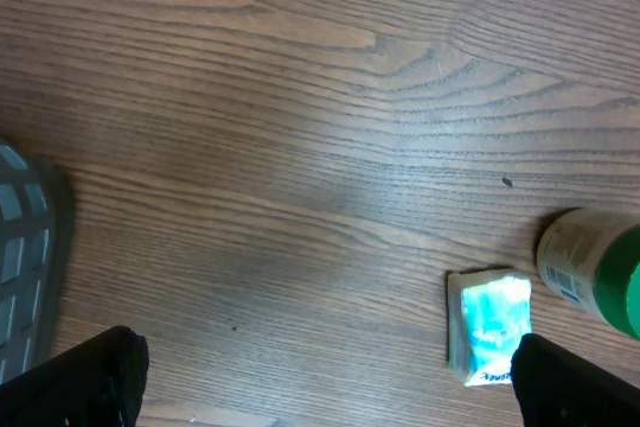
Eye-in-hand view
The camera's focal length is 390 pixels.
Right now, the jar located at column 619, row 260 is 188 mm from the gripper tips.
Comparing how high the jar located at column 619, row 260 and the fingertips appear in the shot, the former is higher.
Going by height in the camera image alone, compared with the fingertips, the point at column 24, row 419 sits lower.
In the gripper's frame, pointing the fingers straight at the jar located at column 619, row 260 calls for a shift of 154 mm right and 38 mm down.
